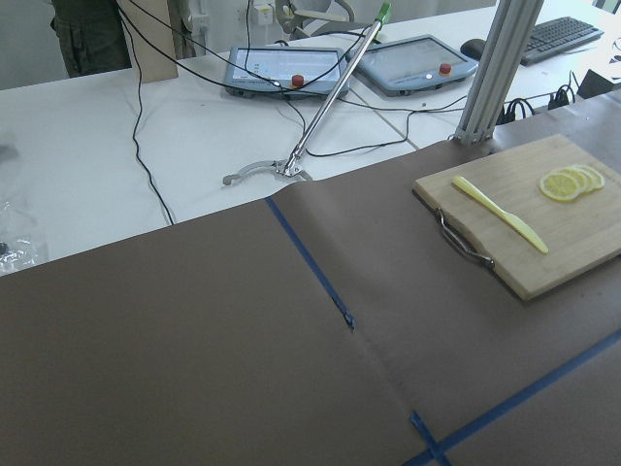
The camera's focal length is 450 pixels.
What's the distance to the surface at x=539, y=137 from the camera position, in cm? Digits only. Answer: 82.9
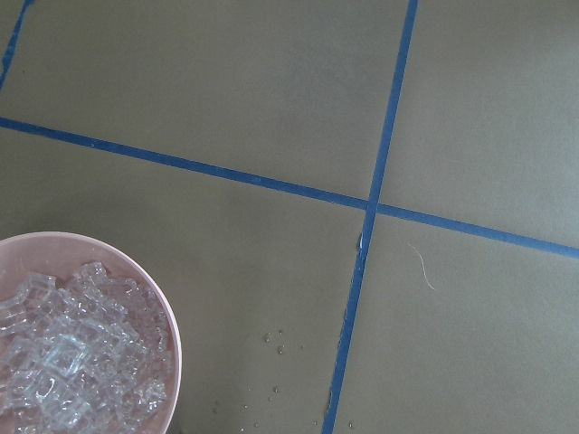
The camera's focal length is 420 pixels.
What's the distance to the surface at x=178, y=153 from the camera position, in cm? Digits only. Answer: 42.4
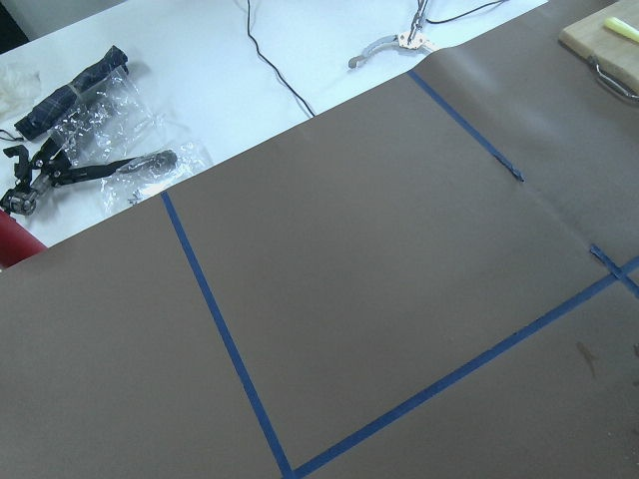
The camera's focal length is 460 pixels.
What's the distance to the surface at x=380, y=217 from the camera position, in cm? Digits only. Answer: 57.1
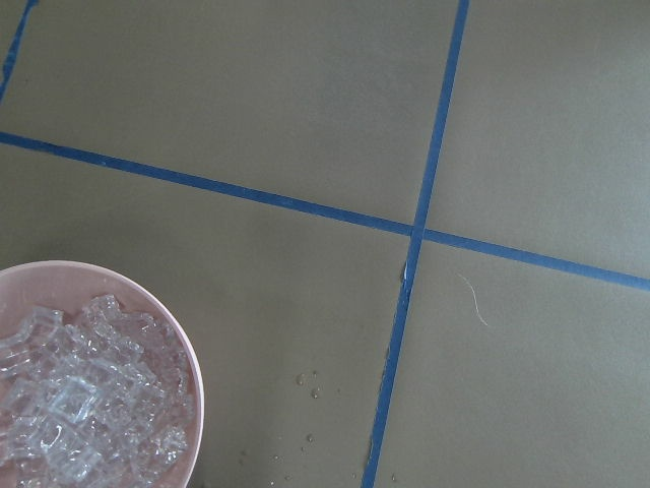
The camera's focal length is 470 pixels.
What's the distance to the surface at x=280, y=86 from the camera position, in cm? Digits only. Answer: 43.9
